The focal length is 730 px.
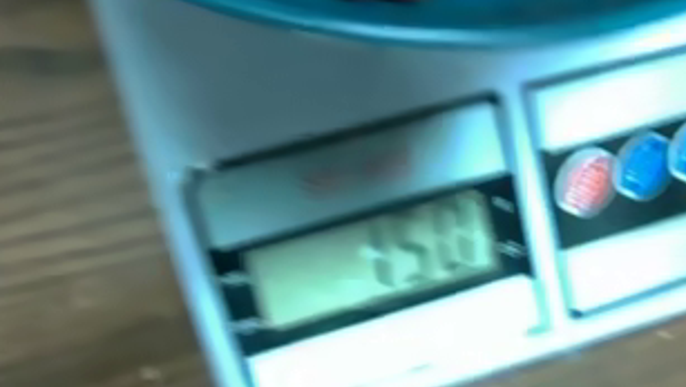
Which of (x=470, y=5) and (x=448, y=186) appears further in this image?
(x=448, y=186)

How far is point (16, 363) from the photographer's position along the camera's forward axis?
173mm

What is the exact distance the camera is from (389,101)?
0.509 feet

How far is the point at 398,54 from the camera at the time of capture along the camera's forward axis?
0.506 ft

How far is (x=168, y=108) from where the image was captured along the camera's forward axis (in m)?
0.154

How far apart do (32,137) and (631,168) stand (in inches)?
5.27

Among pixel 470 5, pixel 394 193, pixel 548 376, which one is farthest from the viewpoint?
pixel 548 376

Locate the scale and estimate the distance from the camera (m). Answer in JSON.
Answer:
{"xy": [680, 269], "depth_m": 0.165}

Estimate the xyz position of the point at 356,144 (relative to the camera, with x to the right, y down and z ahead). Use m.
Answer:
(0.003, -0.010, 0.156)

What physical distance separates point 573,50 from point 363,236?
0.061 meters

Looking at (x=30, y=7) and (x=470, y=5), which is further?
(x=30, y=7)

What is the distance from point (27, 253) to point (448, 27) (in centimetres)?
13.0

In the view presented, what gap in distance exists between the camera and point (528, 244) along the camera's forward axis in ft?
0.528

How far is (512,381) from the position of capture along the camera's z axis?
17.8cm

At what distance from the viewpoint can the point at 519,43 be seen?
0.074 m

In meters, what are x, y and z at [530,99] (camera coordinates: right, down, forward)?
(0.041, -0.021, 0.157)

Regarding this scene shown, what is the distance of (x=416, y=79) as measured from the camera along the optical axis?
0.509 ft

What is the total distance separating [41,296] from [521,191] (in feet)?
0.361
